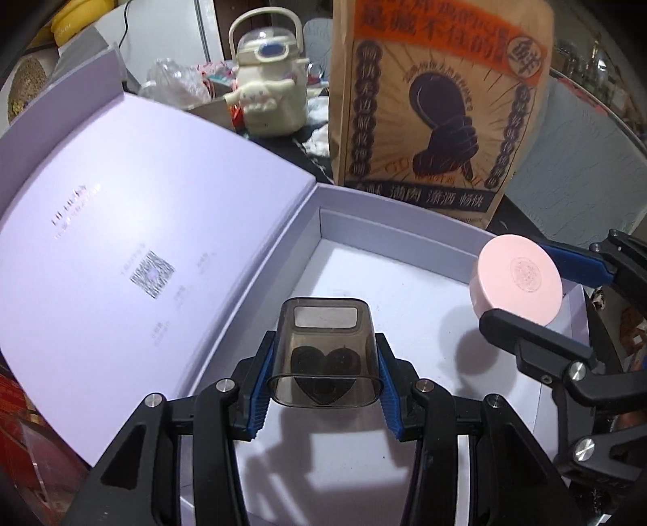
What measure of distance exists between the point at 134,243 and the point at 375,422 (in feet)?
0.556

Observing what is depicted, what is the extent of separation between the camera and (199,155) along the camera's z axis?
0.132m

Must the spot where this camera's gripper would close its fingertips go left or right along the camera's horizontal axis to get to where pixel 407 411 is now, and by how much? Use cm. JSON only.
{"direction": "right", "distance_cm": 2.7}

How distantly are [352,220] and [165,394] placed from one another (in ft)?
0.516

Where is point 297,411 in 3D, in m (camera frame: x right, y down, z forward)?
(-0.015, 0.084, 0.135)

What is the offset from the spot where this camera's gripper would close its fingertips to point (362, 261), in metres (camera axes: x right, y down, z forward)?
(0.031, -0.044, 0.060)

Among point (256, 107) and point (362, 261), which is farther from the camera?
point (256, 107)

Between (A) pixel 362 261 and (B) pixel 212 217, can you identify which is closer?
(B) pixel 212 217

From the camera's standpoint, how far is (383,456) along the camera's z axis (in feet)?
0.383

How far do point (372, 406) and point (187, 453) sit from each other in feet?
0.364

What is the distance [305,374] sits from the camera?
0.271 feet

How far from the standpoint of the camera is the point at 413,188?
17.3 cm

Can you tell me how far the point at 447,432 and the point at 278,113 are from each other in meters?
0.336

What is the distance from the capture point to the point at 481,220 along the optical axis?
0.195 meters

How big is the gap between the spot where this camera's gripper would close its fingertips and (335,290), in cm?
5.4

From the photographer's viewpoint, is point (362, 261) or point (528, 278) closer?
point (528, 278)

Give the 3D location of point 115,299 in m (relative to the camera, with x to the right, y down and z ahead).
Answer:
(-0.101, 0.012, 0.089)

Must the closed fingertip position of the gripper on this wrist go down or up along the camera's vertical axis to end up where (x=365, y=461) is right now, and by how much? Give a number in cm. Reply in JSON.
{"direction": "down", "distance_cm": 7.7}

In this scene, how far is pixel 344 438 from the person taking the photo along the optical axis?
12.5cm

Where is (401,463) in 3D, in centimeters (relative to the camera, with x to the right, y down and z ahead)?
(4.8, 11.5, 11.3)

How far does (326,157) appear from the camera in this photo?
0.273m

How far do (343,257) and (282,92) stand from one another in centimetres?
21.6

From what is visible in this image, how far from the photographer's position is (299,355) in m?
0.090

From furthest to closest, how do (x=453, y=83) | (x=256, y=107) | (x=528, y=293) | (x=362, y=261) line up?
(x=256, y=107) > (x=362, y=261) > (x=453, y=83) > (x=528, y=293)

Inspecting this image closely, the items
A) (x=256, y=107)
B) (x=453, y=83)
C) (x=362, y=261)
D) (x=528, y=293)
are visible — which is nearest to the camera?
(x=528, y=293)

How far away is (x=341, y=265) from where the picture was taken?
18.9cm
